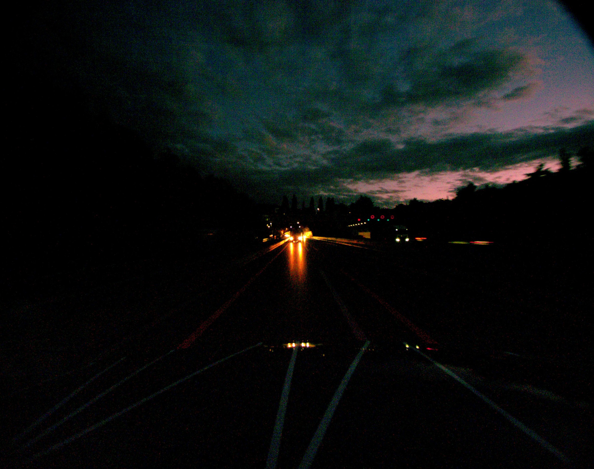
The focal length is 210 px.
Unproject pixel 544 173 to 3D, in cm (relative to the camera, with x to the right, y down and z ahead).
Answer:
(4730, -1221, 4012)

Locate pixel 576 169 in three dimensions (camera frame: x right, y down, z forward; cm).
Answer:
(4382, -1056, 3279)

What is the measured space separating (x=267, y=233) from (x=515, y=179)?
59.9 m

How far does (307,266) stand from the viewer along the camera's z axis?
1097 centimetres

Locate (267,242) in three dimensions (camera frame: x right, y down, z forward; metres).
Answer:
(-6.49, 1.10, 43.71)

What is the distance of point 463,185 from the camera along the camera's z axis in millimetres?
57260

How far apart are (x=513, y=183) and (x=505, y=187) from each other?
88.0 inches

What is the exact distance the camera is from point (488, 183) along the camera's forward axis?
51.4 meters

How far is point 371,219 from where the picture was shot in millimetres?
76149

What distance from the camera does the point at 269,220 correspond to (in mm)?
76206

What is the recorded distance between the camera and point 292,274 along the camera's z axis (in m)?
8.74

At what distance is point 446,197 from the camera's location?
6701cm

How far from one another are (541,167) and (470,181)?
1479cm

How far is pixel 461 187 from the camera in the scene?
58.4m

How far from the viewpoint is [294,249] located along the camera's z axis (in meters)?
23.1
